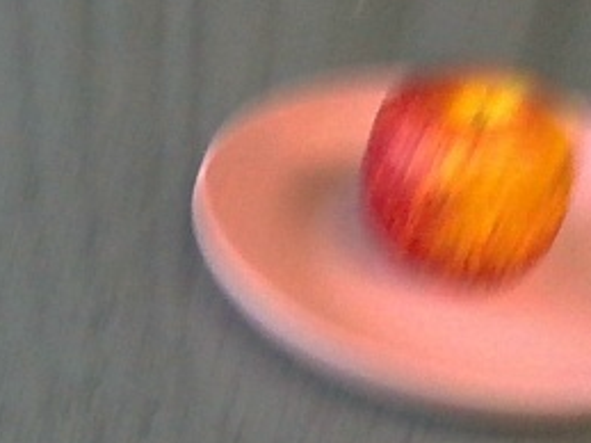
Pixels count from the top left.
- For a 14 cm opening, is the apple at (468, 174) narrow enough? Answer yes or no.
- Yes
